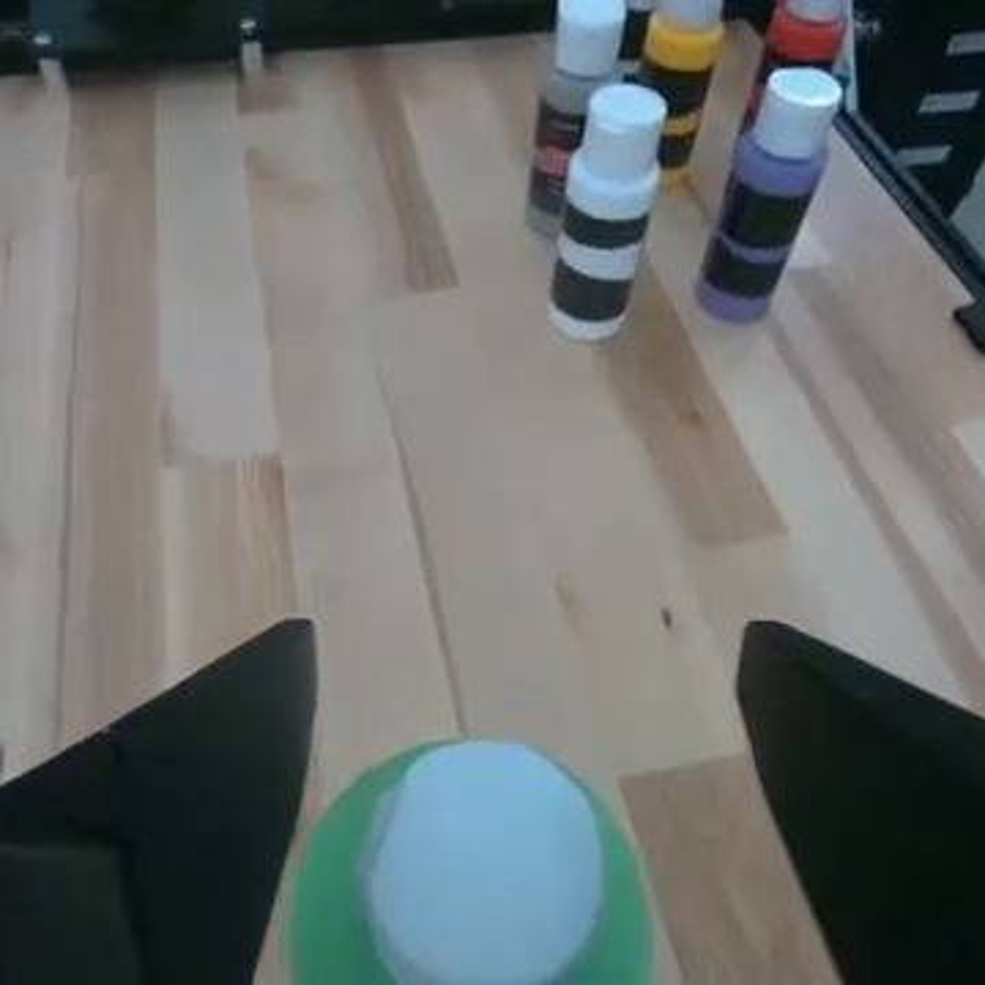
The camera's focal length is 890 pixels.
Input: To aim at the cap located at (474, 827), where should the TCP go, across and up or down?
Output: Move the gripper 0.4in to the left and 0.5in down.
